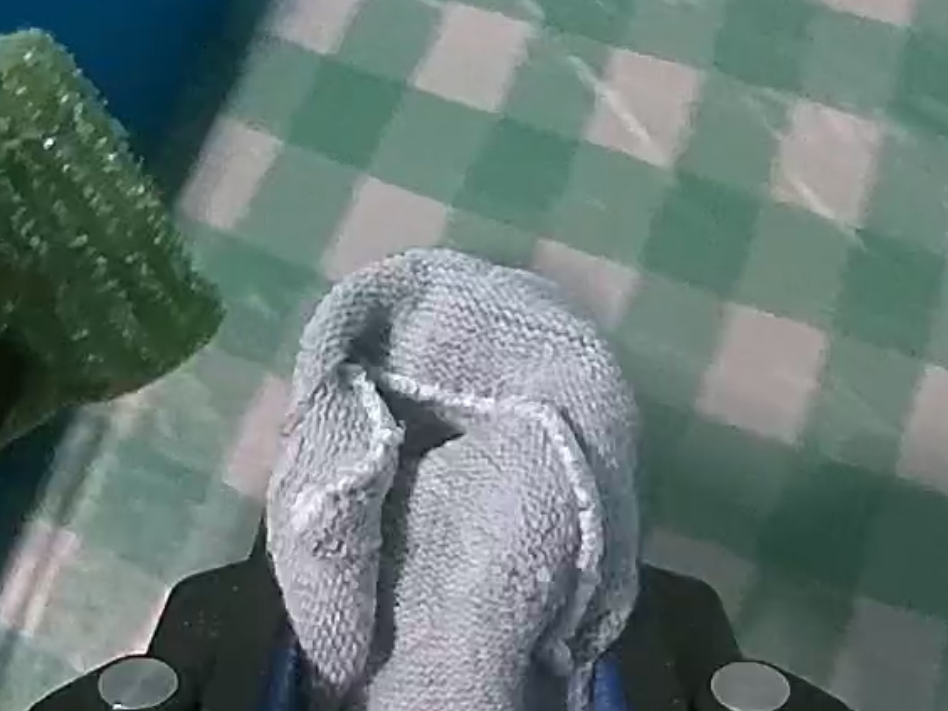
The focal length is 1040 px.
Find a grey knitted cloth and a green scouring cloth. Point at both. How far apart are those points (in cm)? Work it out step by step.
Grey knitted cloth: pixel (454, 481), depth ~ 9.4 cm
Green scouring cloth: pixel (15, 215), depth ~ 16.6 cm
Gap in the image plane ~ 7.8 cm
Depth gap = 16.6 - 9.4 = 7.2 cm
Straight-line distance = sqrt(gap in the image plane**2 + depth gap**2) = sqrt(7.8**2 + 7.2**2) = 10.6 cm
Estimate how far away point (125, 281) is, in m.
0.17
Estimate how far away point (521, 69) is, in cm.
33.9
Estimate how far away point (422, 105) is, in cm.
33.8
